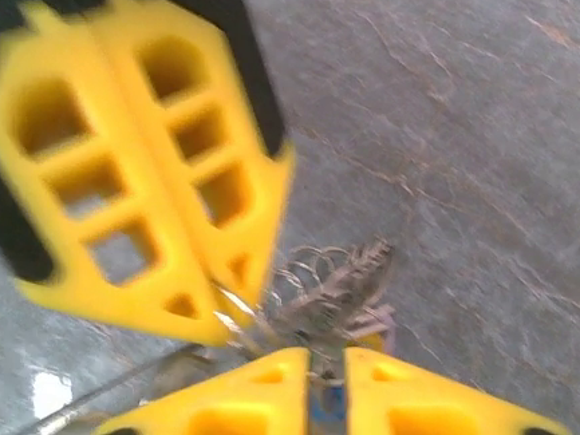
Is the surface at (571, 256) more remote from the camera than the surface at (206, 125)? yes
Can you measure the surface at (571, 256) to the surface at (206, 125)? 21.0 cm
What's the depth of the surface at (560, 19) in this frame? 33.3 cm
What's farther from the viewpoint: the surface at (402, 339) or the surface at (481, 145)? the surface at (481, 145)
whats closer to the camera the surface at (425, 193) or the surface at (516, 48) the surface at (425, 193)
